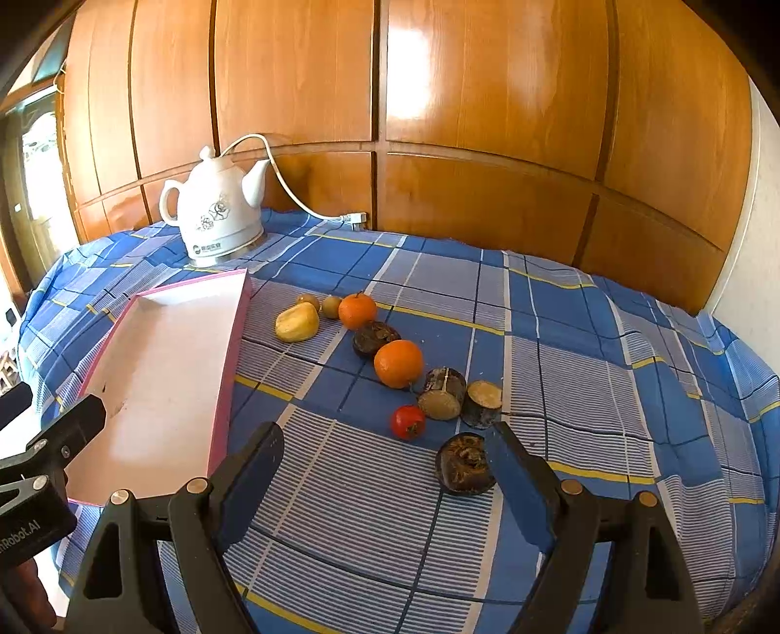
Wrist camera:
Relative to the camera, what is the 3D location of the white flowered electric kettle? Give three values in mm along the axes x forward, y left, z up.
(382, 256, 194)

